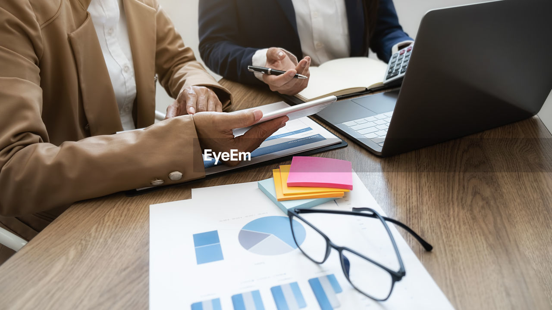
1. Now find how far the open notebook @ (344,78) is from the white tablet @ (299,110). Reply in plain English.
Roughly 368 millimetres in a straight line.
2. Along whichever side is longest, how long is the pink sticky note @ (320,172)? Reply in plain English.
Maybe 81 millimetres.
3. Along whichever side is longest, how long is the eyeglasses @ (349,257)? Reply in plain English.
About 126 millimetres, I think.
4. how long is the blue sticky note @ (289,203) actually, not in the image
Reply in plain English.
Approximately 95 millimetres.
